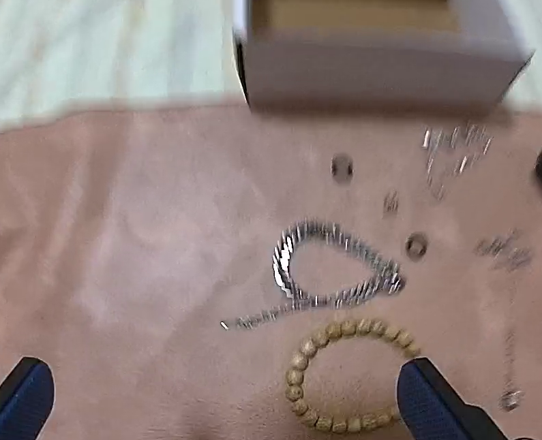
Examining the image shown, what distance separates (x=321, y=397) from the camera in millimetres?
218

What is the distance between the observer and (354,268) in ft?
0.783

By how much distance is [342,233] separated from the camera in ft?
0.803

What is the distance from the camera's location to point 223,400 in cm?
21.6

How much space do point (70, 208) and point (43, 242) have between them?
29 millimetres

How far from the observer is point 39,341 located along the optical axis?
22.2cm

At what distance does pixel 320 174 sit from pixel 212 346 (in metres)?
0.121

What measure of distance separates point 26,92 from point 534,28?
17.28 inches

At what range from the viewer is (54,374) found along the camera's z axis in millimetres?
217

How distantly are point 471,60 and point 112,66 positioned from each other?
0.245m

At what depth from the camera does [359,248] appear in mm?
242

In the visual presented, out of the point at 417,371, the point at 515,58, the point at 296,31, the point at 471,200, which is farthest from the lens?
the point at 296,31

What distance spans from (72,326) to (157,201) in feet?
0.307

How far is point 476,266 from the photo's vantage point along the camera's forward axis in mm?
239

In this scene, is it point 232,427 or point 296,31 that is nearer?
point 232,427

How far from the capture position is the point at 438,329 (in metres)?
0.228

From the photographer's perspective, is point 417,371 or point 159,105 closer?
point 417,371

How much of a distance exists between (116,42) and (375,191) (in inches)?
8.66

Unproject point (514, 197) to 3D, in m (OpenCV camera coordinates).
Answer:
(0.168, -0.017, 0.252)

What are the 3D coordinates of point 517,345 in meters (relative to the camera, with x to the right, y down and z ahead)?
(0.159, 0.076, 0.224)

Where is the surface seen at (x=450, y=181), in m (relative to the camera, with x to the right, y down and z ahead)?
(0.117, -0.026, 0.255)

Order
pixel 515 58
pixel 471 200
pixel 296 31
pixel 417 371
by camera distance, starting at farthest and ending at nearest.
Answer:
pixel 296 31 → pixel 471 200 → pixel 515 58 → pixel 417 371

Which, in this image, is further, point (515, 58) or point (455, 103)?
point (455, 103)
